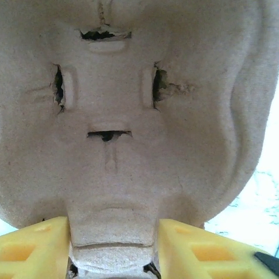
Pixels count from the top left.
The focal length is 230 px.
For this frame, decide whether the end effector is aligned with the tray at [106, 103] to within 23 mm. Nope.
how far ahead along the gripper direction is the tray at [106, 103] 41 mm.
